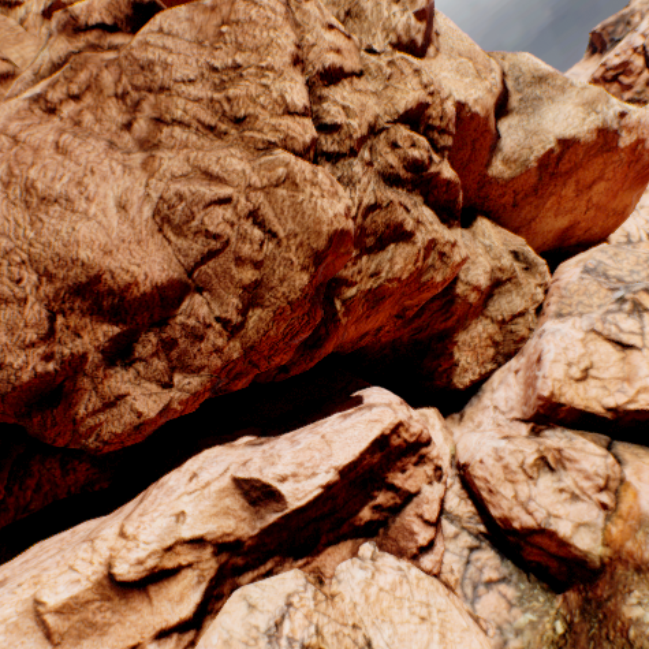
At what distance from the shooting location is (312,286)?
8.94 m

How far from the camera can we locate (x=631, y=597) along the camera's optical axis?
347 inches

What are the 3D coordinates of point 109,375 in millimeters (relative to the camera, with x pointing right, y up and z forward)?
(-4392, -1072, 8978)

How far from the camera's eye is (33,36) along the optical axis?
1389 cm

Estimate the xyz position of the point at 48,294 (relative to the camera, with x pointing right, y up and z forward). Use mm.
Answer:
(-5140, 524, 8303)

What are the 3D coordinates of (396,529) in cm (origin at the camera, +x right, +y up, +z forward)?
(205, -581, 1189)

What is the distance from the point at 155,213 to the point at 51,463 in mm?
6813

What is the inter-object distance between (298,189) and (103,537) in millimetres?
7970

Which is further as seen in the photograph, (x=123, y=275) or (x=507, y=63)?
(x=507, y=63)

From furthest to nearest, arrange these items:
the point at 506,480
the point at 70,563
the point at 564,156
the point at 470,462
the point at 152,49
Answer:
the point at 564,156, the point at 470,462, the point at 506,480, the point at 152,49, the point at 70,563

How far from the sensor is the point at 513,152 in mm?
14146

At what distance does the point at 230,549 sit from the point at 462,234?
11.5 metres

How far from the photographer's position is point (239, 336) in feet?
30.9

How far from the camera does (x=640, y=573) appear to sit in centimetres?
898

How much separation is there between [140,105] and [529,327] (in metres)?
12.8

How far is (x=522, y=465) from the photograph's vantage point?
11448 mm

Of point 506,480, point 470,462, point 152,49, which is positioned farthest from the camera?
point 470,462

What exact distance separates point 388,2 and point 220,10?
5.47m

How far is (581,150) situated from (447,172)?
5.64 metres

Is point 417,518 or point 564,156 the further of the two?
point 564,156

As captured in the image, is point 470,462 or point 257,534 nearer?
point 257,534

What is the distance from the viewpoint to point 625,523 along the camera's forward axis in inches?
385

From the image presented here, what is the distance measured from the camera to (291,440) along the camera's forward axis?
1013 cm
